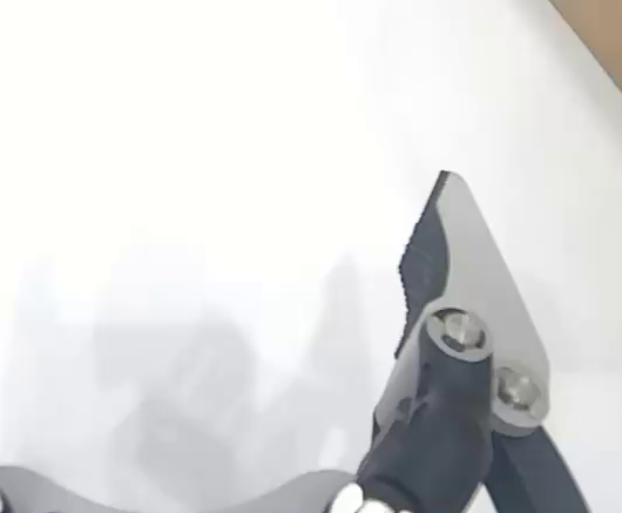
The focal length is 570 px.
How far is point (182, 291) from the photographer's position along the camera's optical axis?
202 mm

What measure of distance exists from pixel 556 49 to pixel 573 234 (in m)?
0.08

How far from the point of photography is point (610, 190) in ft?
0.75

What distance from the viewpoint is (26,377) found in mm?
187

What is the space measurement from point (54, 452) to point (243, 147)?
0.426 feet

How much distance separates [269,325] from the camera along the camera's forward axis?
0.20 m

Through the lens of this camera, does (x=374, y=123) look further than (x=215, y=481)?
Yes

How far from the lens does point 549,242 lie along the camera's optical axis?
8.66 inches

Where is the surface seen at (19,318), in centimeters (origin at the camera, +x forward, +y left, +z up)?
(19.3, 10.4, -2.5)

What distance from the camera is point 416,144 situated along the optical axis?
0.758 feet

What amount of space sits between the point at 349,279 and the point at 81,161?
0.11 meters

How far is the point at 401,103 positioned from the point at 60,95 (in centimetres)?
14.6

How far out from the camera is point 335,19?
0.829 feet

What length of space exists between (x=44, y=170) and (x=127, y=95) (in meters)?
0.05

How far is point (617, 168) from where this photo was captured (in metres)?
0.23

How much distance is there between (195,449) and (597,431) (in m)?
0.12

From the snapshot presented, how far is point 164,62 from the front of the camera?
0.24 metres

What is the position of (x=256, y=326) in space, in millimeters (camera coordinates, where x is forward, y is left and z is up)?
(201, 19, -24)

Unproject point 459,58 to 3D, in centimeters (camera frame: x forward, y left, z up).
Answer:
(24.8, -6.2, 8.4)
